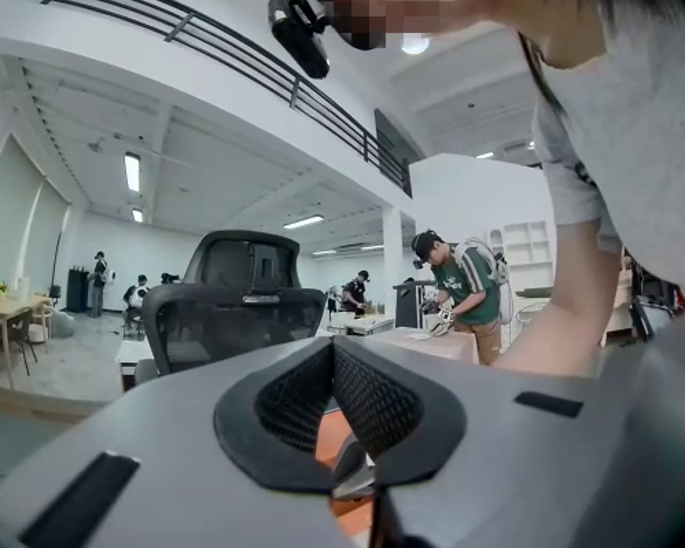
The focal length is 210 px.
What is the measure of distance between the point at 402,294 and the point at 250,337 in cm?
242.8

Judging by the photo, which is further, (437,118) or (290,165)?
(437,118)

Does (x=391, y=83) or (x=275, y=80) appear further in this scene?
(x=391, y=83)

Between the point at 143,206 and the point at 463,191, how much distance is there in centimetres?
630.8

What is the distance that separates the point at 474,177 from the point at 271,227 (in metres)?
4.72

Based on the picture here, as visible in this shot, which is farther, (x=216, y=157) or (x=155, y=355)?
(x=216, y=157)

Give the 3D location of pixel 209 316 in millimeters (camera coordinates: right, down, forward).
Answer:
(-311, 109, 439)

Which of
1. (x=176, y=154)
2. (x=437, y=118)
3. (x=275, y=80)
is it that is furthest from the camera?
(x=437, y=118)

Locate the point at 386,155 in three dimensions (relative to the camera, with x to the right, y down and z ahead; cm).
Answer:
(90.4, -232.7, 366.7)

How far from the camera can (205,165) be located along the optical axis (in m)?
2.34

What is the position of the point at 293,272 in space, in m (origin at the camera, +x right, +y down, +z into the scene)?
(-0.155, -0.003, 0.642)

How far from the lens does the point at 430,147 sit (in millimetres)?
5172

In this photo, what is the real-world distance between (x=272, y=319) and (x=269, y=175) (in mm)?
2875

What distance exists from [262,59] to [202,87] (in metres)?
1.20

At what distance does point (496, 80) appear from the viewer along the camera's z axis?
2.92 m

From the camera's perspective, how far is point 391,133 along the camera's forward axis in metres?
4.37

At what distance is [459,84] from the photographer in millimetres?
3327

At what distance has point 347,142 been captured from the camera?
279.1 cm

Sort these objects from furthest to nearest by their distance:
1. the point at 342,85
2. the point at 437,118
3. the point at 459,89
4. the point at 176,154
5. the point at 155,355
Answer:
the point at 437,118, the point at 459,89, the point at 342,85, the point at 176,154, the point at 155,355

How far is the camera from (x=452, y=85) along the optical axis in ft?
11.18

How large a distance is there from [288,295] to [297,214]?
13.730 ft

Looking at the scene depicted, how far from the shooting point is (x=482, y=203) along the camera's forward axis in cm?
306.8

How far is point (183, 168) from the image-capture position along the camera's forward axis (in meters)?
2.33
